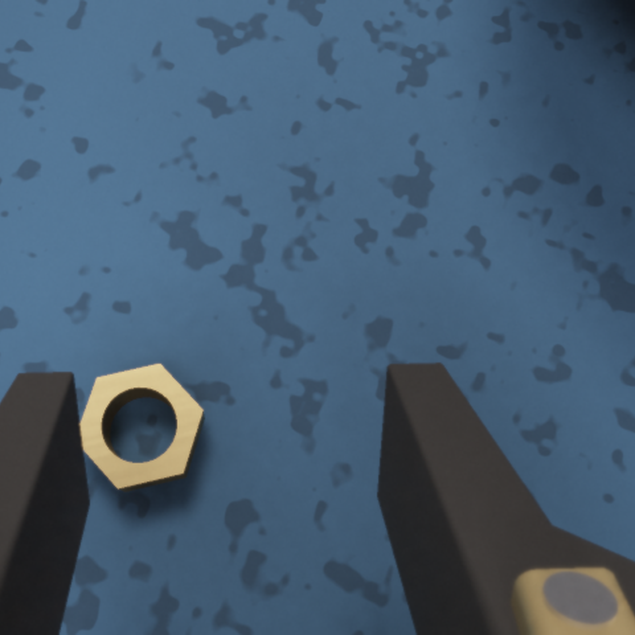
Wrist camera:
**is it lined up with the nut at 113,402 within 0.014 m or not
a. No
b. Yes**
a

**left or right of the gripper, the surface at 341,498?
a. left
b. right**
b

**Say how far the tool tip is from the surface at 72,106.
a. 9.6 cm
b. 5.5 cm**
a

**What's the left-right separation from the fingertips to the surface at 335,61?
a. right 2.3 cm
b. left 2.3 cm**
a

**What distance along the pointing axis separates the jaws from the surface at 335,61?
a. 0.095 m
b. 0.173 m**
a

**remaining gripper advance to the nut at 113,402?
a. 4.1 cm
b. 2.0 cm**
a

